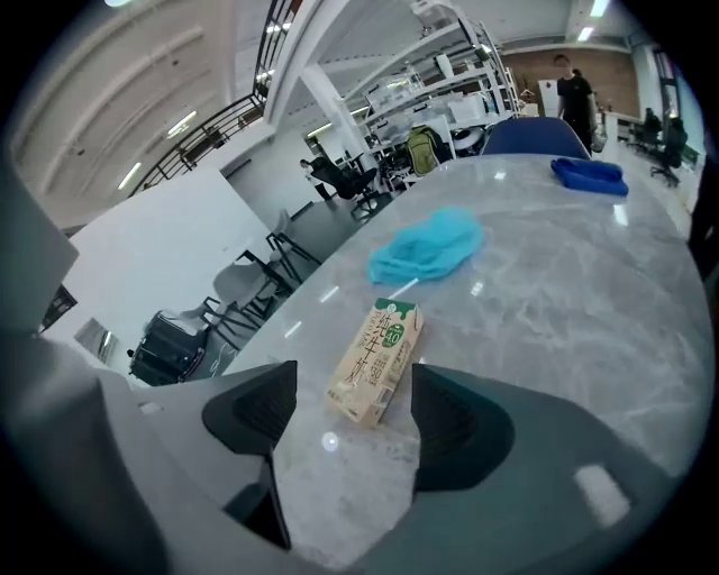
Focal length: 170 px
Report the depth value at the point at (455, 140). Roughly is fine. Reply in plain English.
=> I'd say 1243 millimeters.
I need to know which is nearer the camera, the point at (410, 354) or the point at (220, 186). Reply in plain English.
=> Going with the point at (410, 354).
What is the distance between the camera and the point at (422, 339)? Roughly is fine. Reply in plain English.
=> Roughly 158 millimeters from the viewpoint.
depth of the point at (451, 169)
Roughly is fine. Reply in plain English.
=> Maybe 408 millimeters.
